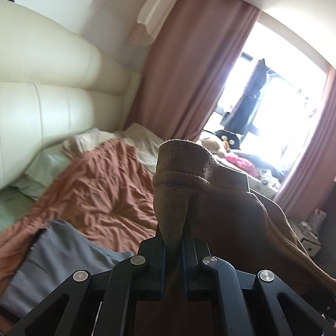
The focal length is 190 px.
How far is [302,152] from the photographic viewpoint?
1616 millimetres

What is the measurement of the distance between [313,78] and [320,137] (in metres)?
0.763

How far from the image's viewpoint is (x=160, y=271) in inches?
2.93

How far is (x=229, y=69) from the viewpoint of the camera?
4.544ft

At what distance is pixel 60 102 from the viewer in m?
0.669

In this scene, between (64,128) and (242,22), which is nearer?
(64,128)

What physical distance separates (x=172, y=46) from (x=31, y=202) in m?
1.540

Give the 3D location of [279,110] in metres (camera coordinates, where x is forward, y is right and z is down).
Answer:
(2.294, 1.627, -0.856)

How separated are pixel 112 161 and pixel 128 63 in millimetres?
1005

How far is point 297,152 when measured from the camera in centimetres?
179.9

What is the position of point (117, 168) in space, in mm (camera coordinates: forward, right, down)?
(826, -229, 1)

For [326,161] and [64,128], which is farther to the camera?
[326,161]

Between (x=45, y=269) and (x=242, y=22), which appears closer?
(x=45, y=269)

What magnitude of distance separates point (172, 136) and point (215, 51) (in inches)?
34.03

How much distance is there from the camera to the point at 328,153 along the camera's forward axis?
61.87 inches

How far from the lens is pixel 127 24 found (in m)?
1.005

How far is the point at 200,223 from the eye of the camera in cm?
12.2
